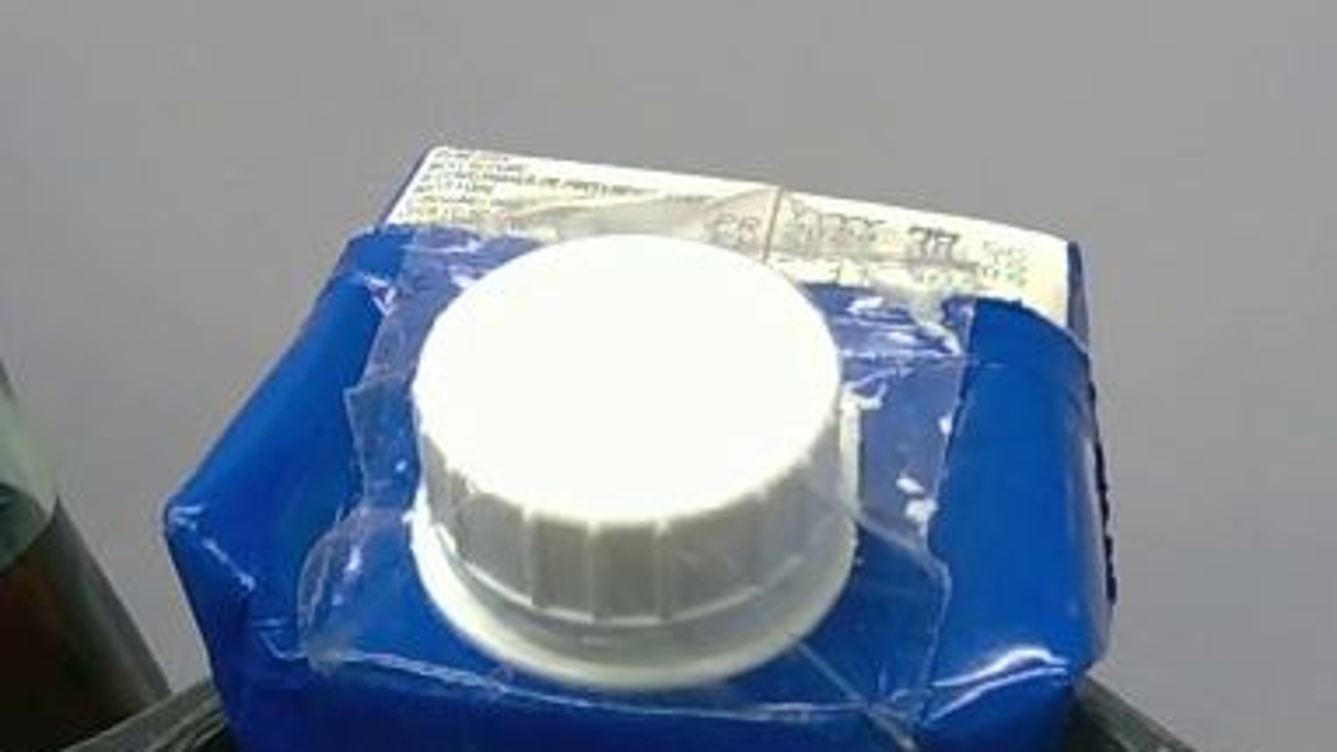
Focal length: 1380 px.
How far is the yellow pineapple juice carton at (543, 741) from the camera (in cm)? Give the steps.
Physical size ~ 6.3 cm
Endpoints: (236, 741), (1062, 741)
Size in pixels = 1062 - 236 = 826 px
Distance = focal length * physical size / size in pixels = 1380 * 6.3 / 826 = 10.5 cm
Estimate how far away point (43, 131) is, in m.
0.41
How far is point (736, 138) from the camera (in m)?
0.40
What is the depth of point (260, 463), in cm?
10.9
